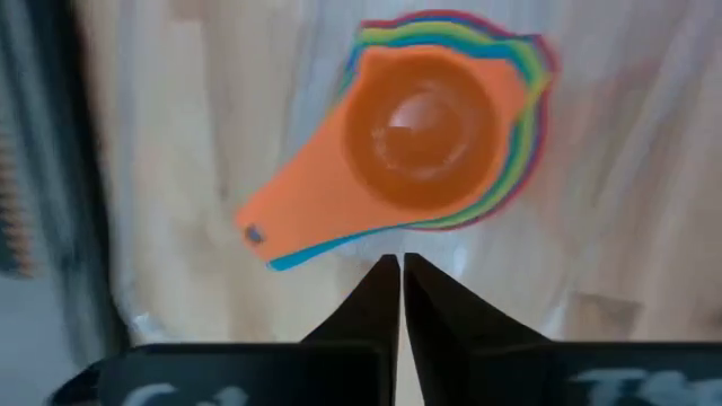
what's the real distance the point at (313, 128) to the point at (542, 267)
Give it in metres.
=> 0.154 m
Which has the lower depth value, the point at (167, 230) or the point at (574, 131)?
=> The point at (574, 131)
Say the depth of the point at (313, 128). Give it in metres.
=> 0.218 m
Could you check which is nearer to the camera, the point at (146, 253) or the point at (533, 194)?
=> The point at (533, 194)
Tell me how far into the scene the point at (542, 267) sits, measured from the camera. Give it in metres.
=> 0.204 m
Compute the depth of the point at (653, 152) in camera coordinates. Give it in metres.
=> 0.175 m
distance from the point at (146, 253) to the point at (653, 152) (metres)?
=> 0.335 m
